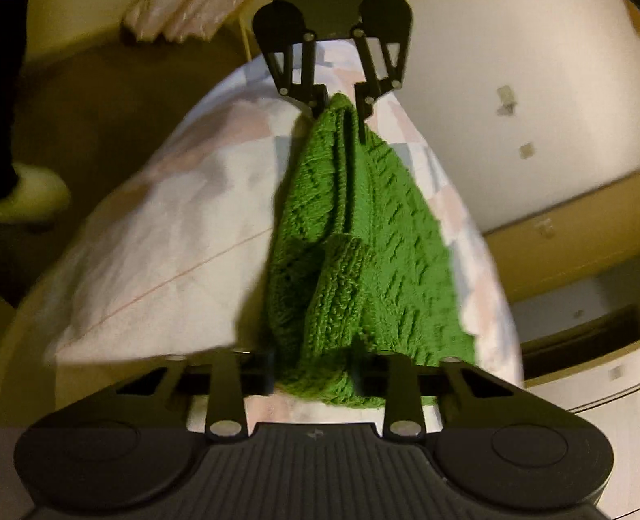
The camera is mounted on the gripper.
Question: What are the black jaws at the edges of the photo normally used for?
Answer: They are used for gripping and holding objects.

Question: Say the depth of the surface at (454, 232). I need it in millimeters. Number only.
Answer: 696

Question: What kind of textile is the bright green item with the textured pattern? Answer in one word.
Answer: Knit

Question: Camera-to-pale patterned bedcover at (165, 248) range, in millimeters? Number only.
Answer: 121

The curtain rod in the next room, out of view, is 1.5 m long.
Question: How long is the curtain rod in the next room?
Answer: 1.5 m

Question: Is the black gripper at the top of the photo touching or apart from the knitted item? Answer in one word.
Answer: Touching

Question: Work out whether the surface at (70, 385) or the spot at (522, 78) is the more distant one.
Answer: spot at (522, 78)

